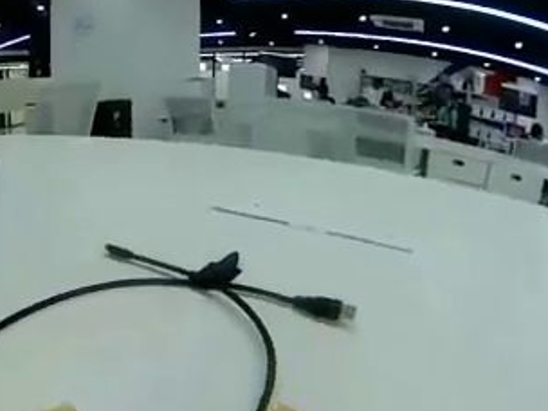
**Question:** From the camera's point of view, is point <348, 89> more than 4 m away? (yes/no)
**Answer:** Yes

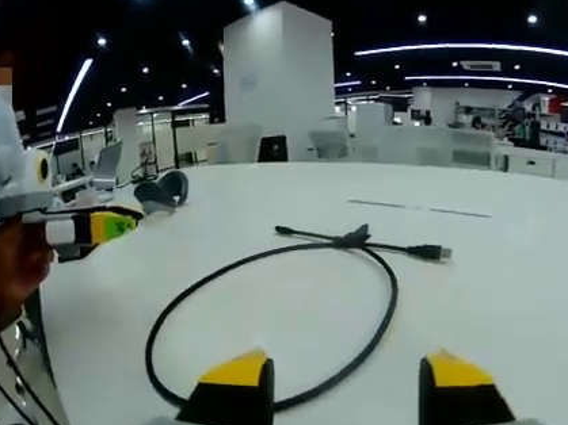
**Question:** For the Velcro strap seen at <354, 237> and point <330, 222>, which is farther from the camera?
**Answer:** Point <330, 222>

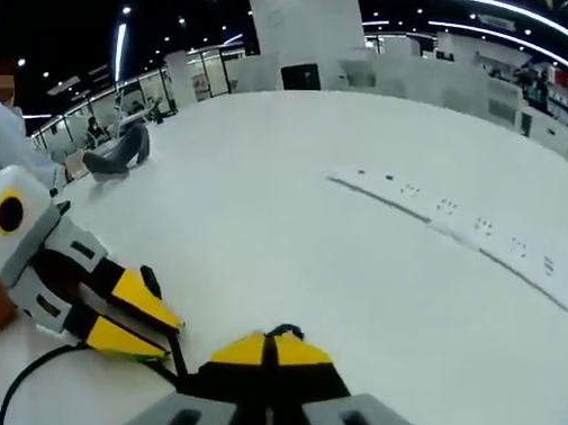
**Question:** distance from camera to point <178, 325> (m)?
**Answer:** 0.12 m

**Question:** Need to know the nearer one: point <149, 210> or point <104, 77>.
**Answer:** Point <149, 210>

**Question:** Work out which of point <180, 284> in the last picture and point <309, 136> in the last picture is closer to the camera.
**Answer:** Point <180, 284> in the last picture

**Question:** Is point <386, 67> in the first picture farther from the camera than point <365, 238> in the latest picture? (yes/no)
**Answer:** Yes

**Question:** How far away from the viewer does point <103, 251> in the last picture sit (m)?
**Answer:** 0.13 m

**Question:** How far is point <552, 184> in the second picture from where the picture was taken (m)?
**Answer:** 0.59 m

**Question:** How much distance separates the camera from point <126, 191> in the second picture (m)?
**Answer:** 1.20 m

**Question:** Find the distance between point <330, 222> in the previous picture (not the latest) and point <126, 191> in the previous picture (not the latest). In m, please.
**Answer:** 1.11 m

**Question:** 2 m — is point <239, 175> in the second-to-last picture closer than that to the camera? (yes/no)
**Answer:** Yes

